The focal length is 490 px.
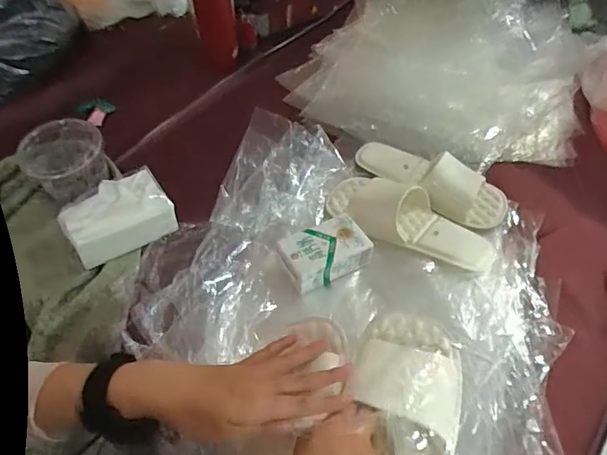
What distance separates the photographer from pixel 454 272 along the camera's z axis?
59.5 centimetres

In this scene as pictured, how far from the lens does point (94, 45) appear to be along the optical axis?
0.936 metres

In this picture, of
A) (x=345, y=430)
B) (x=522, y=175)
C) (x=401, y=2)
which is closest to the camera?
(x=345, y=430)

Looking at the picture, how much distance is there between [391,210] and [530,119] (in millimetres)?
296

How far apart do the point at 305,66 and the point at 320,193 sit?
285mm

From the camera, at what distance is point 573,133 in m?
0.795

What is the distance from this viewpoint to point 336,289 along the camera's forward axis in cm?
59.4

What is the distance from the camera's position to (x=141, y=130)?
2.590 ft

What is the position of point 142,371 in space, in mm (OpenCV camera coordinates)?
(-137, 123, 416)

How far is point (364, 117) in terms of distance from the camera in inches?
29.74

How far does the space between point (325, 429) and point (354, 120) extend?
1.634 feet

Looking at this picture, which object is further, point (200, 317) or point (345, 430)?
point (200, 317)

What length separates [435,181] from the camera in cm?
66.0

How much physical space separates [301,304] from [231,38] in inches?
21.37

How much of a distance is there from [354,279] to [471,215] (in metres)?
0.197

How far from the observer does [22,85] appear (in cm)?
80.9

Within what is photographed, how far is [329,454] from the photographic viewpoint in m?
0.392

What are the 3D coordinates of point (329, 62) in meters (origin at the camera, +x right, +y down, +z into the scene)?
(0.044, -0.279, 0.821)

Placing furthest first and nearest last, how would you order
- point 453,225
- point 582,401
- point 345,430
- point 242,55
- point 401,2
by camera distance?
point 242,55, point 401,2, point 453,225, point 582,401, point 345,430

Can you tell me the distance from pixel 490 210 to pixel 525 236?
0.056m

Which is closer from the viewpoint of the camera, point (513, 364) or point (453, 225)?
point (513, 364)

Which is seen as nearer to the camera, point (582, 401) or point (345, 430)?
point (345, 430)

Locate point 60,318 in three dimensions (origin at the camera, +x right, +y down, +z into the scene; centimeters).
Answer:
(-29.7, 11.1, 59.4)
